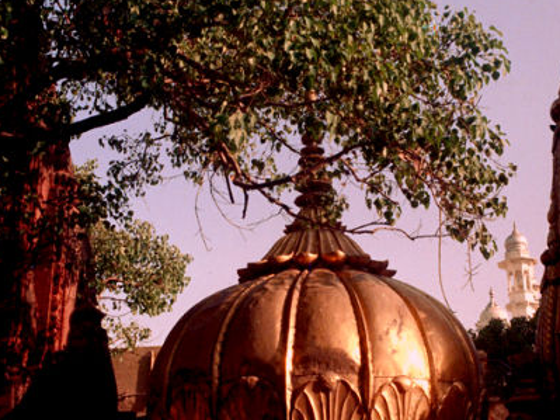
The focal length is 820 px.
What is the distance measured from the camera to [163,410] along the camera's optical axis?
16.7 feet

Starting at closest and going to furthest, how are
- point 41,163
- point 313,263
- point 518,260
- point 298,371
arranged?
point 298,371, point 313,263, point 41,163, point 518,260

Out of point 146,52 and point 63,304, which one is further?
point 63,304

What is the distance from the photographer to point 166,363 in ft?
17.4

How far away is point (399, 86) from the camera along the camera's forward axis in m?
6.73

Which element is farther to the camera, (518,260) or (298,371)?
(518,260)

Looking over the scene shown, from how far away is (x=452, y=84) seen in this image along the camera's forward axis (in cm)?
734

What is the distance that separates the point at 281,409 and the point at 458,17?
4543mm

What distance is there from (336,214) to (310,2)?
182 centimetres

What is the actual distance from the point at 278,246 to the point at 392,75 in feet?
5.88

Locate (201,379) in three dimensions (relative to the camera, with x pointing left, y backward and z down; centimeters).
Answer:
(47, -492, 101)

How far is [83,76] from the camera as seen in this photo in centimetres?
733

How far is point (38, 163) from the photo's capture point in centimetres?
809

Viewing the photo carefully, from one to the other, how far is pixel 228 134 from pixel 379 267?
4.86 feet

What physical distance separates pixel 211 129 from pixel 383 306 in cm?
212

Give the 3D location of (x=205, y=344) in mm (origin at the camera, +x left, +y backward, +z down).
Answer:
(453, -5039, 823)

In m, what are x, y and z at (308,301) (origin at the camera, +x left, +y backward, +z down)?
(-0.17, -5.01, 0.56)

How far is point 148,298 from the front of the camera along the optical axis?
53.2 ft

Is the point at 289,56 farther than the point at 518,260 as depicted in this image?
No

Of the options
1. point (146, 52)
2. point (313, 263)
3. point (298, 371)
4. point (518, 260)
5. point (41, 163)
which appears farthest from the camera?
point (518, 260)

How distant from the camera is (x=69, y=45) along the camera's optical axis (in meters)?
7.12

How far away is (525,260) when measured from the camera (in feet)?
168

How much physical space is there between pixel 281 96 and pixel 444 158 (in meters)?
1.49
